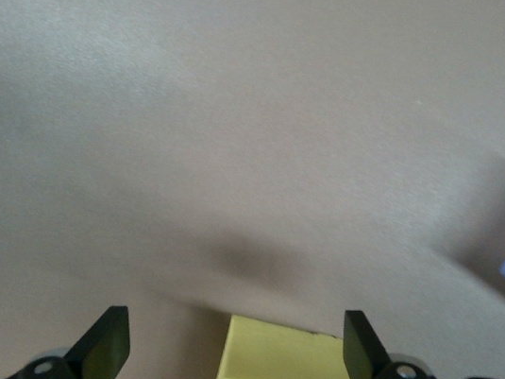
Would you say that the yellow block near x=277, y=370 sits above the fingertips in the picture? No.
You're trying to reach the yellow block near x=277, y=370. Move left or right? Pretty sure it's right.
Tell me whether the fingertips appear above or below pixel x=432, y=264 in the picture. In the picture, the fingertips are below pixel x=432, y=264.
